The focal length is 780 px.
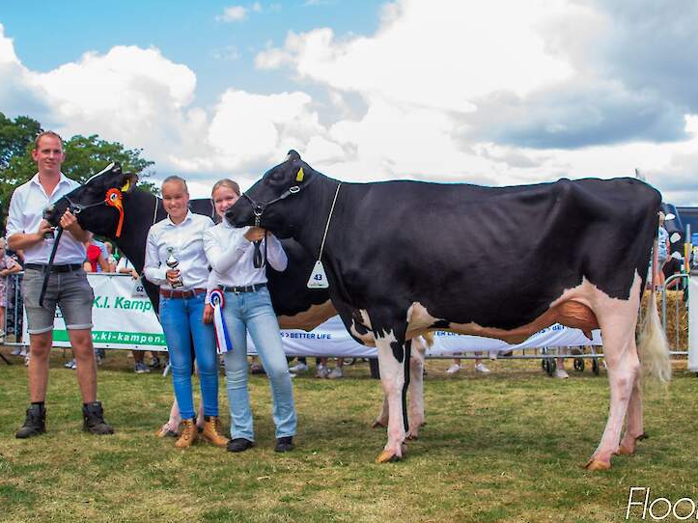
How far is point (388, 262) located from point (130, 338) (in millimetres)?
6575

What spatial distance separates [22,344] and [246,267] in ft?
23.9

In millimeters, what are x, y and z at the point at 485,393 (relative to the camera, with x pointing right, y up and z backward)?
(1581, -1530, -9060)

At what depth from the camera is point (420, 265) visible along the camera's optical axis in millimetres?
5763

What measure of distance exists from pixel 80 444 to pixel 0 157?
212 ft

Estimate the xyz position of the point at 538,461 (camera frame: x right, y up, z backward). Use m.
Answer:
(1.37, -1.45, -5.64)

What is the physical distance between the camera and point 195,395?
8826 millimetres

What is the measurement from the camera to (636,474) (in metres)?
5.23

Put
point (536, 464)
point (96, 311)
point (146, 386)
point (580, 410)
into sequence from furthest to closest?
1. point (96, 311)
2. point (146, 386)
3. point (580, 410)
4. point (536, 464)

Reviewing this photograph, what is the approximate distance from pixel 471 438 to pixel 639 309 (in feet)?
5.90

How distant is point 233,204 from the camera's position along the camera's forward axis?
5.98 meters

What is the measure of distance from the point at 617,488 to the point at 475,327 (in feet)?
5.07

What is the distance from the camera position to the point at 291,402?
240 inches

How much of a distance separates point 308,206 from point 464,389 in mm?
4152

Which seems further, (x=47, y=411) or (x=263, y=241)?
(x=47, y=411)

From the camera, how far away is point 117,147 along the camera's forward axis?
60658 millimetres

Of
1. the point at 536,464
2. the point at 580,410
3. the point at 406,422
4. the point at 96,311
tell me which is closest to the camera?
the point at 536,464

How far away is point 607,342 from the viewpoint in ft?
18.5

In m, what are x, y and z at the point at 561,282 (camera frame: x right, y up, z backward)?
(1.54, -0.15, -5.64)

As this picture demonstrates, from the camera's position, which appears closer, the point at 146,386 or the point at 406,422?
the point at 406,422

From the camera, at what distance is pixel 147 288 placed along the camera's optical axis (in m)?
6.72

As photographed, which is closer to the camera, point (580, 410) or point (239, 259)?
point (239, 259)

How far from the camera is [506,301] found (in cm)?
570
